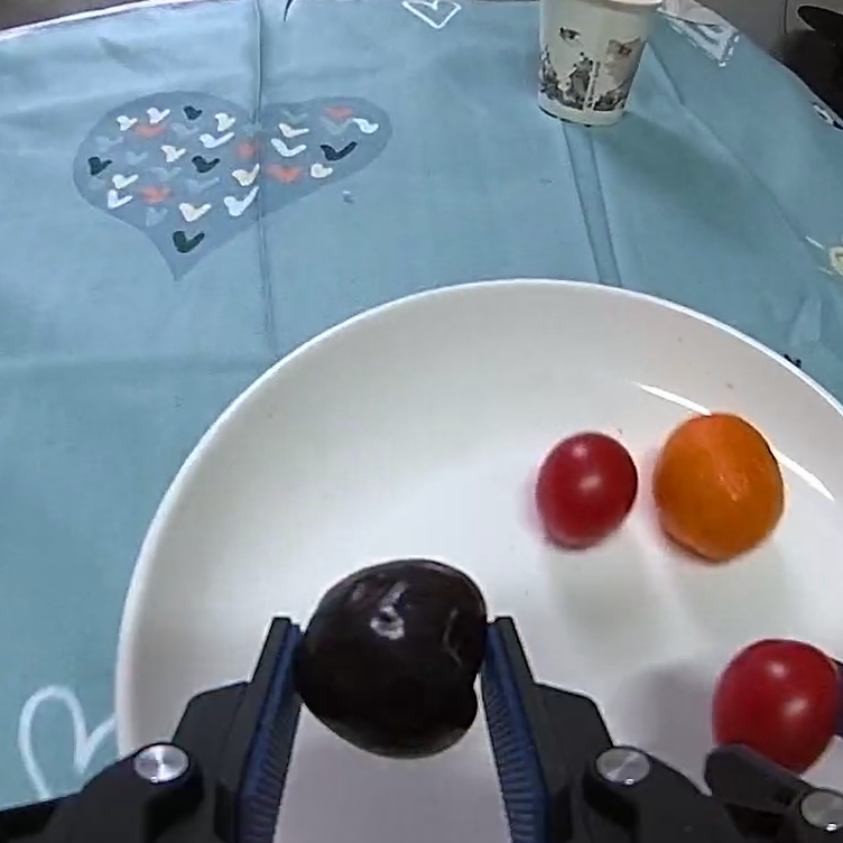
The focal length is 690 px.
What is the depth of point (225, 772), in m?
0.08
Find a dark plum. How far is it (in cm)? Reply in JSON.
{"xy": [392, 654], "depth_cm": 10.6}
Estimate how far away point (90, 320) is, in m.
0.25
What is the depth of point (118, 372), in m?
0.24
